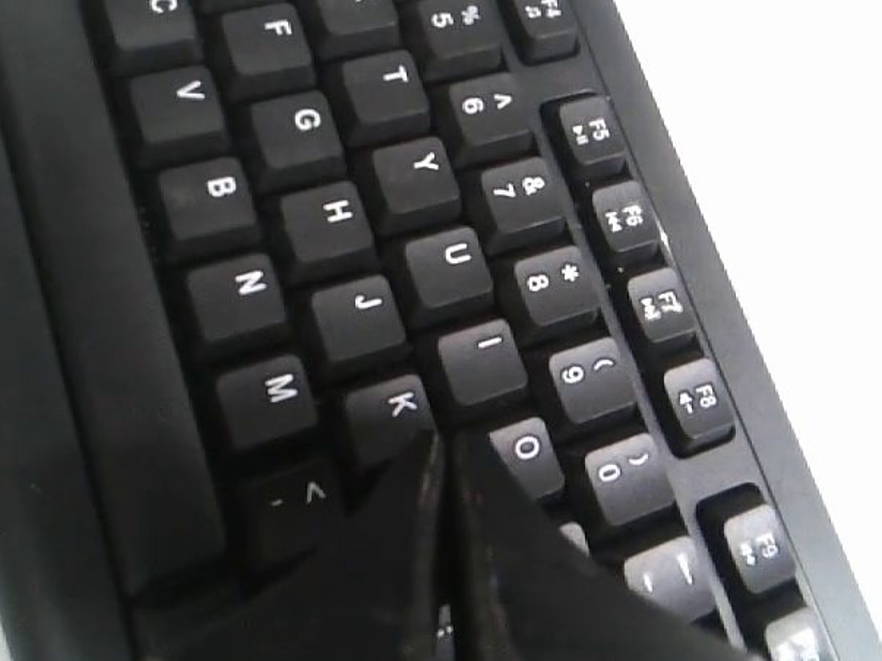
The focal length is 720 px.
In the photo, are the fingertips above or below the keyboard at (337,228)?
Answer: Below.
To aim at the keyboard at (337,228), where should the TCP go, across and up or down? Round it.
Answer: Left by 2 cm and up by 4 cm.
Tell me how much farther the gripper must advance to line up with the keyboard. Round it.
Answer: 3 cm.
